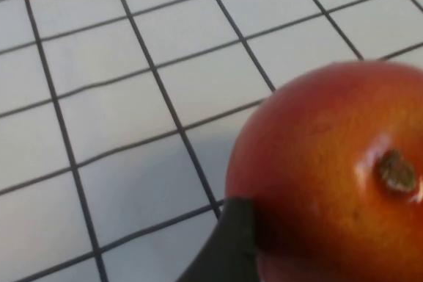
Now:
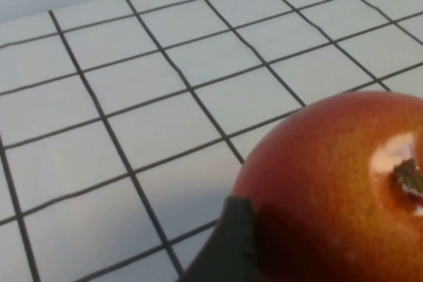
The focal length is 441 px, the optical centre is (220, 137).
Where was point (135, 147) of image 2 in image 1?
[158, 46]
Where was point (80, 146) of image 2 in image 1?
[108, 42]
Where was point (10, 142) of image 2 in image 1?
[46, 34]
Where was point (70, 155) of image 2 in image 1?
[99, 50]
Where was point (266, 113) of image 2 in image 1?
[283, 18]
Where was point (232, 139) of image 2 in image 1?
[247, 43]
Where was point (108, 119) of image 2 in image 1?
[134, 18]
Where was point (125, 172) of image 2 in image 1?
[148, 68]
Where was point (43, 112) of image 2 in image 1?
[76, 9]
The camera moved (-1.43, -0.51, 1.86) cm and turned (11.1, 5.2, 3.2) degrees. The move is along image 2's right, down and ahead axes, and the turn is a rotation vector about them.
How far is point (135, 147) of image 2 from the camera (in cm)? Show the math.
Same point in image 1: (158, 46)
Lens distortion: small
With the camera's turn undone = (158, 46) rotated by (-11.1, -5.2, -3.2) degrees = (115, 137)
Shift in x = 115 − 135 = -20 px
Pixels from centre = 115 − 220 = -105 px
Depth = (focal length × move right − pixels from centre × move ahead) ÷ shift = (441 × (-1.43) − (-105) × 1.86) ÷ (-20) = (-630.63 − (-195.3)) ÷ (-20) = -435.33 ÷ (-20) = 21.8 cm
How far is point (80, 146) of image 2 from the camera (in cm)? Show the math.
Same point in image 1: (108, 42)
Lens distortion: small
With the camera's turn undone = (108, 42) rotated by (-11.1, -5.2, -3.2) degrees = (64, 135)
Shift in x = 64 − 80 = -16 px
Pixels from centre = 64 − 220 = -156 px
Depth = (focal length × move right − pixels from centre × move ahead) ÷ shift = (441 × (-1.43) − (-156) × 1.86) ÷ (-16) = (-630.63 − (-290.16)) ÷ (-16) = -340.47 ÷ (-16) = 21.3 cm
